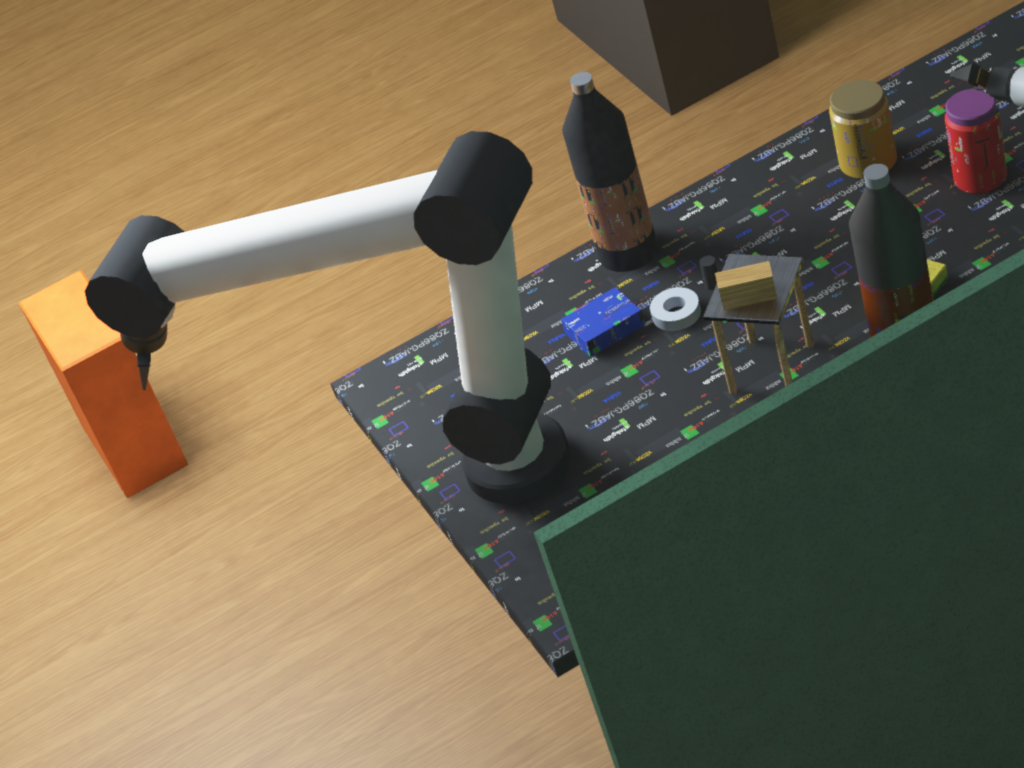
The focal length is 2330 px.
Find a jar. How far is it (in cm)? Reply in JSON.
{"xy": [862, 127], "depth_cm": 326.3}
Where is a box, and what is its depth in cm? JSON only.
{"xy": [603, 321], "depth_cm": 320.3}
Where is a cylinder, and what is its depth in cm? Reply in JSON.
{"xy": [709, 271], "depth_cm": 321.7}
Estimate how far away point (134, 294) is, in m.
2.940
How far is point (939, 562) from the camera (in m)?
2.792
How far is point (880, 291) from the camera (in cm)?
292.9
